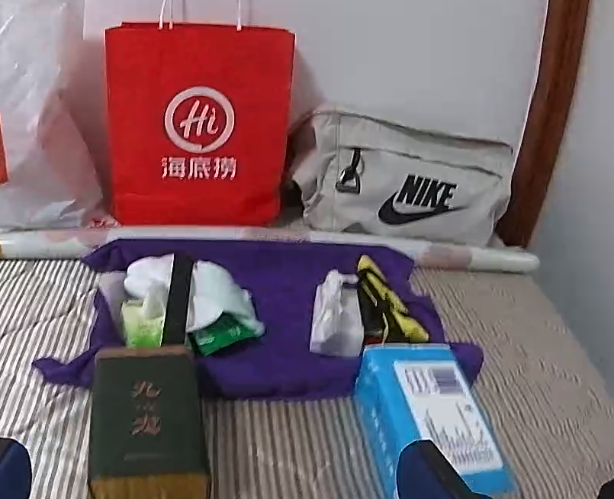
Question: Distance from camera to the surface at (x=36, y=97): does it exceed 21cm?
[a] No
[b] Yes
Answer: b

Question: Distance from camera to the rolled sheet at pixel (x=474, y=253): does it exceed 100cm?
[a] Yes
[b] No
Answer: b

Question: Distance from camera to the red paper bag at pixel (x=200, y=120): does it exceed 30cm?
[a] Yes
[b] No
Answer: a

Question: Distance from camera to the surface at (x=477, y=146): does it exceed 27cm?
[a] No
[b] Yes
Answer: b

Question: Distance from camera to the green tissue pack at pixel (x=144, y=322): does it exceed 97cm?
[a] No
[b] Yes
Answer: a

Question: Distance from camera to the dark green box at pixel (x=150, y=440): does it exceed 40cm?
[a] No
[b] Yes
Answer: a

